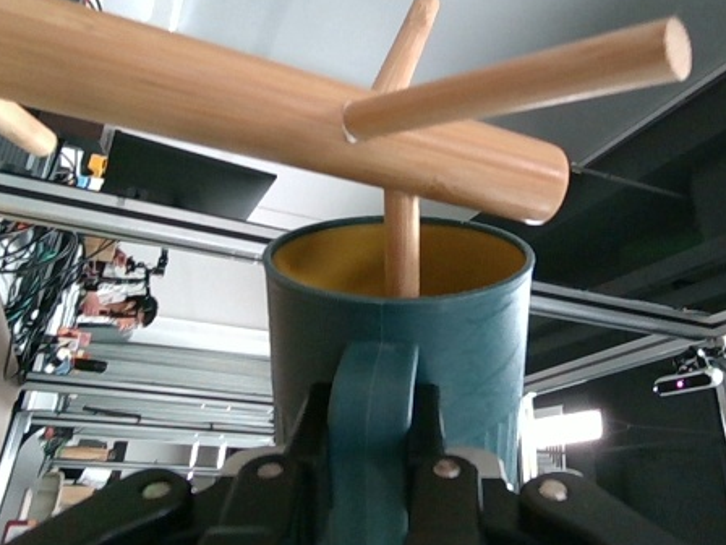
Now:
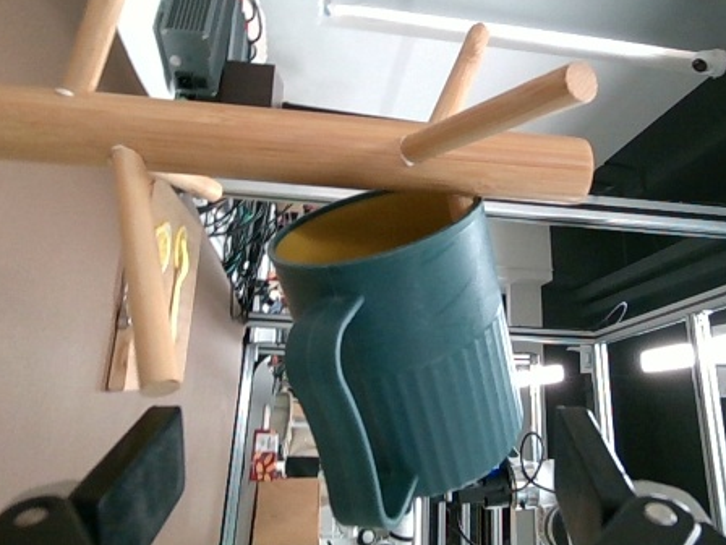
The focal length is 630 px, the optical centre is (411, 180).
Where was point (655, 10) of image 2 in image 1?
hidden
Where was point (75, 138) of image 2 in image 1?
out of view
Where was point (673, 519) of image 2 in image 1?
on the gripper
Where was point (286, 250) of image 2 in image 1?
moved
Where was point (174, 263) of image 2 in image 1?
out of view
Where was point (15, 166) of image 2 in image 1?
out of view
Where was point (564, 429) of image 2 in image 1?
on the gripper
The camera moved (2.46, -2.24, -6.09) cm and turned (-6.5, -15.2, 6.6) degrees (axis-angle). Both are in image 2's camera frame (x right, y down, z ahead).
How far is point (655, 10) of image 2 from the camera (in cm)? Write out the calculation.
Same point in image 1: hidden, so can't triangulate
Depth ~ 322.1 cm
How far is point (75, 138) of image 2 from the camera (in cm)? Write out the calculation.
Same point in image 1: out of view, so can't triangulate
Depth ~ 19.7 cm
